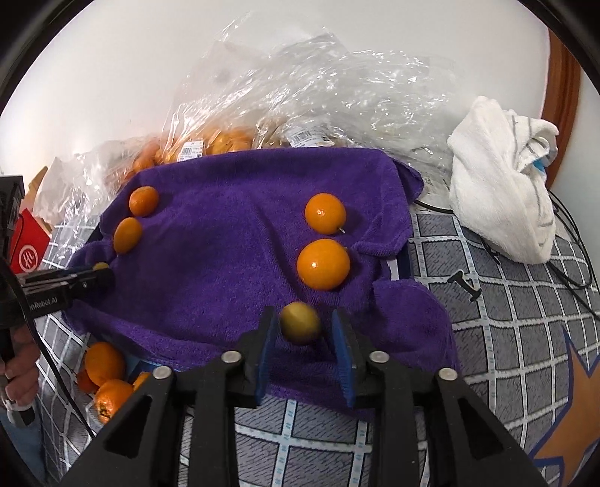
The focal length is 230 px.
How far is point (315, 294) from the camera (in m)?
0.152
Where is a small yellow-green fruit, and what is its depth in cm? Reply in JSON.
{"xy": [299, 318], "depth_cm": 11.3}
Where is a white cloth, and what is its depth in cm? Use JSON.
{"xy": [498, 195], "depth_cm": 13.4}
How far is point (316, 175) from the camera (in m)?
0.224
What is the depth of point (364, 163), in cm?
20.6
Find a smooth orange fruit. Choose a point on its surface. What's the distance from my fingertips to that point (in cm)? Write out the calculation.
Where the fingertips would meet: at (306, 318), depth ~ 12.9 cm
Smooth orange fruit: at (323, 262), depth ~ 14.0 cm
Forward = object depth - fingertip depth = 14.0 - 12.9 = 1.1 cm
Right of the fingertips ~ 1.0 cm
Down from the fingertips ~ -3.2 cm
Distance = sqrt(forward**2 + right**2 + down**2) = sqrt(1.1**2 + 1.0**2 + (-3.2)**2) = 3.5 cm
